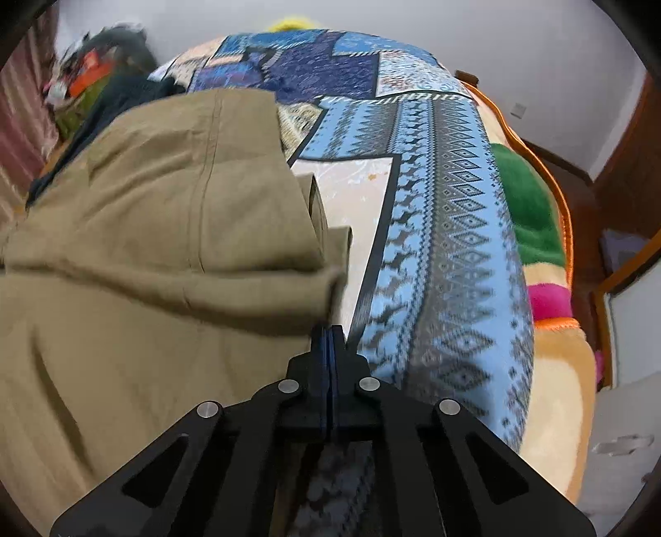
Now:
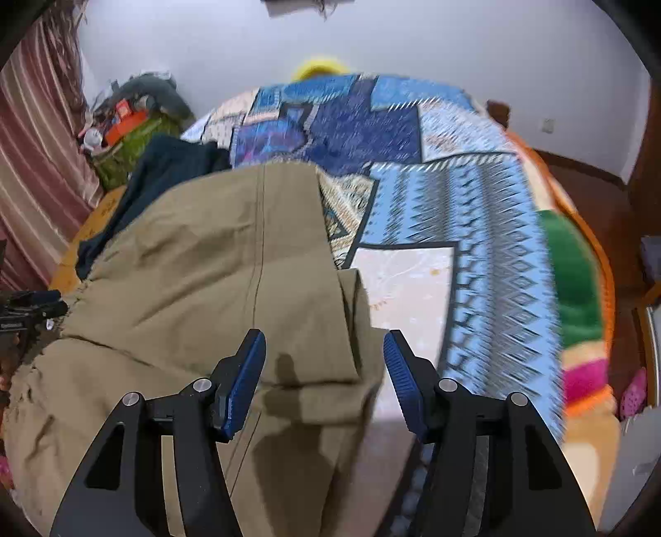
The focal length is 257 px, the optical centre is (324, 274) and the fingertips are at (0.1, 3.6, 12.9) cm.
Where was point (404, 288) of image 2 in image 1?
[340, 192]
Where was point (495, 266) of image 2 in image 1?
[438, 172]
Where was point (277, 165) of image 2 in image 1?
[235, 90]
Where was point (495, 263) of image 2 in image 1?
[438, 170]
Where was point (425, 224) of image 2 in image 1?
[368, 142]
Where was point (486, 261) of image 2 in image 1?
[428, 168]
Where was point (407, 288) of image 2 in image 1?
[342, 192]
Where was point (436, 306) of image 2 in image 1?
[372, 207]
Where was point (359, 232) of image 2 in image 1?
[300, 148]
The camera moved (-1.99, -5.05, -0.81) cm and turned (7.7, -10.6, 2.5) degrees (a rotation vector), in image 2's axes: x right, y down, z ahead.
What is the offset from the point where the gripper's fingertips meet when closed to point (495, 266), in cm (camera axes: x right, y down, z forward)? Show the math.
Match in image 1: (438, 172)
Lens distortion: too large to triangulate
Estimated depth ≈ 16.7 cm
Right of the camera ≈ 13.4 cm
Down from the camera ≈ -0.6 cm
Offset = (right, down, depth) − fingertips = (13.4, -0.6, 16.7) − (0.1, 3.6, 12.9) = (13.3, -4.2, 3.8) cm
Between the fingers? no
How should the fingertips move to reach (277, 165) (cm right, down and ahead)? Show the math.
Match in image 1: (235, 90)
Lens distortion: too large to triangulate
Estimated depth ≈ 27.4 cm
Right of the camera ≈ -5.5 cm
Down from the camera ≈ -12.6 cm
Offset = (right, down, depth) − fingertips = (-5.5, -12.6, 27.4) − (0.1, 3.6, 12.9) = (-5.6, -16.2, 14.5) cm
Between the fingers? no
